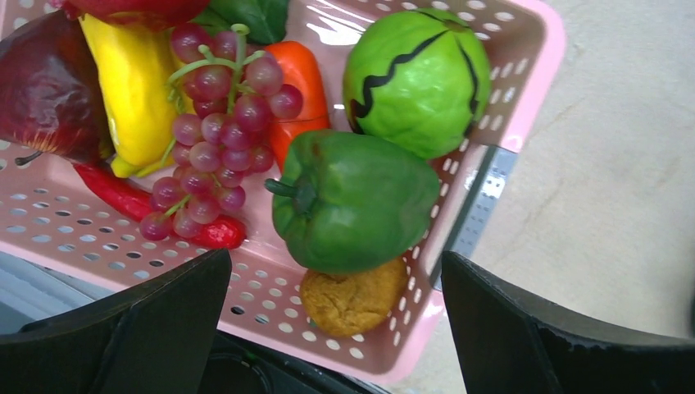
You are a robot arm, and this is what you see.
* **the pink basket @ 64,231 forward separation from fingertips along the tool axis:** 5.0 cm
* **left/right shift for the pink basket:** Left by 17.4 cm
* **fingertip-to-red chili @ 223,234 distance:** 12.6 cm
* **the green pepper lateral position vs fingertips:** Right by 0.9 cm
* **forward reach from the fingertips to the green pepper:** 2.3 cm
